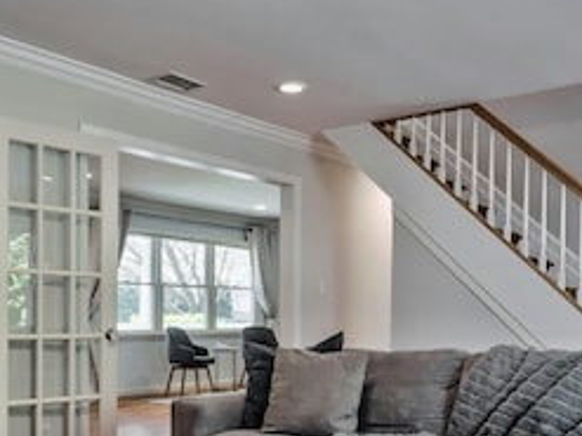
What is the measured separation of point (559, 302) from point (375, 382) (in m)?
1.84

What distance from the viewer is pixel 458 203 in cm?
528

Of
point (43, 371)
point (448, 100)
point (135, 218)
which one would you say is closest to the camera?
point (43, 371)

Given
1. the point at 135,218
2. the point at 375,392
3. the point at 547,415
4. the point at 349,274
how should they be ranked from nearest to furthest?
the point at 547,415 → the point at 375,392 → the point at 349,274 → the point at 135,218

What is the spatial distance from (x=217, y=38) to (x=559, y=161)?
10.4ft

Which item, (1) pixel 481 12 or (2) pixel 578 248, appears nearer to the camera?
(1) pixel 481 12

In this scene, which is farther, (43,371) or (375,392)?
(43,371)

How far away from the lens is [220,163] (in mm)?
5303

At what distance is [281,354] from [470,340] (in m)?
2.05

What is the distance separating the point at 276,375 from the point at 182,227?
6.62 metres

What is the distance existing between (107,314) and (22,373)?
24.1 inches

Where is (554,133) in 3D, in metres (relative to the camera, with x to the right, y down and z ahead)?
(2.03, -0.63, 5.97)

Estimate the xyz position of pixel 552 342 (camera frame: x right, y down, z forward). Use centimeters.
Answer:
(168, 81, 478)

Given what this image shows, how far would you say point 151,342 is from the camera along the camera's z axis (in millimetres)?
9506

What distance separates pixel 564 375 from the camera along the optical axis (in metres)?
2.99

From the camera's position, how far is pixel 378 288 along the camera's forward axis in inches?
272

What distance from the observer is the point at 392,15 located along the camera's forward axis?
3.65 m

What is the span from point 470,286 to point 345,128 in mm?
1507

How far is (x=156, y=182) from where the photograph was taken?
8.51 m

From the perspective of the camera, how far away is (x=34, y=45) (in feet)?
13.4

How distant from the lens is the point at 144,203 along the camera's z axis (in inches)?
371

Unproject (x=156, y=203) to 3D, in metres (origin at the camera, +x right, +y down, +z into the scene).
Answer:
(-1.69, -0.14, 9.55)

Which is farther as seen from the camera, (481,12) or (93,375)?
(93,375)
